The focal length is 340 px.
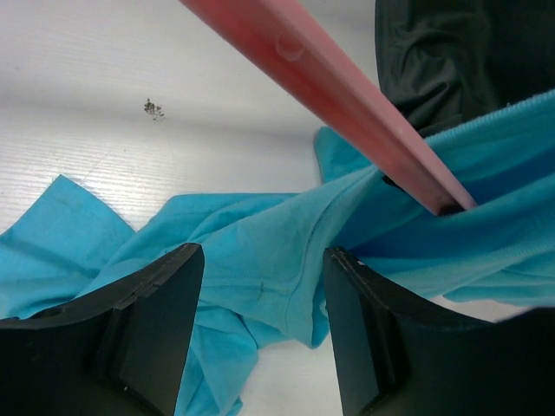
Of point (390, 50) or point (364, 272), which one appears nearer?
point (364, 272)

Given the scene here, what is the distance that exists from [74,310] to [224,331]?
202mm

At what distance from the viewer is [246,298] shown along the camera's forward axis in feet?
0.766

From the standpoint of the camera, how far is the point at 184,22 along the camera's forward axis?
0.339 meters

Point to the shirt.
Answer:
[261, 235]

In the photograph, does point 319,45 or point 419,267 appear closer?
point 319,45

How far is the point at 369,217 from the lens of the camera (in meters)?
0.142

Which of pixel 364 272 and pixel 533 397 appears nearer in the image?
pixel 533 397

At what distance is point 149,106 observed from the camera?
31.5cm

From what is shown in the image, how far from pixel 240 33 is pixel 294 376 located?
12.02 inches

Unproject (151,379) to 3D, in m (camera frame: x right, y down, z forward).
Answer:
(-0.034, 0.046, 0.092)

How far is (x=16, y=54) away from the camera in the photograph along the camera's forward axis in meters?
0.289

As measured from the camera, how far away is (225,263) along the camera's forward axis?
0.233m

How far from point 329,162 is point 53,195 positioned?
9.88 inches

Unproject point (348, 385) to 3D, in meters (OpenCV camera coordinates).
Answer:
(0.023, 0.054, 0.106)

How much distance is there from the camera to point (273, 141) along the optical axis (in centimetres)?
34.5

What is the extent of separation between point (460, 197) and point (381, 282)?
0.048 meters

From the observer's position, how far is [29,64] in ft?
0.953
